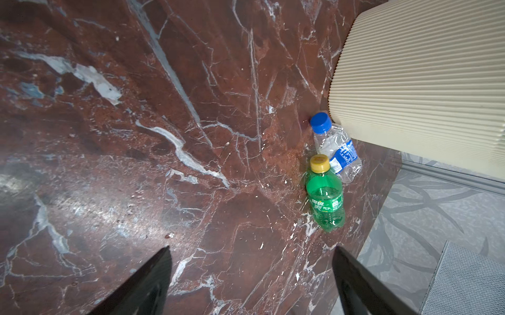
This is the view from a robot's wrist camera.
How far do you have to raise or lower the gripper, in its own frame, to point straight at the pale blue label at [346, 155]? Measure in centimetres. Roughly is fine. 6 down
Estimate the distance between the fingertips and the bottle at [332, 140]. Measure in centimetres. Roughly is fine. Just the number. 27
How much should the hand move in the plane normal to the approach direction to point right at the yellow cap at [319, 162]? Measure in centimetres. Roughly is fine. 11 right and 5 down
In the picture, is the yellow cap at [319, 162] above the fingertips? yes
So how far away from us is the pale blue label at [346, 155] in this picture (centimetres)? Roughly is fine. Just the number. 32
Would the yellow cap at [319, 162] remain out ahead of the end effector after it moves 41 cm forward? no
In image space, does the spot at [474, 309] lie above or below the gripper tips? below
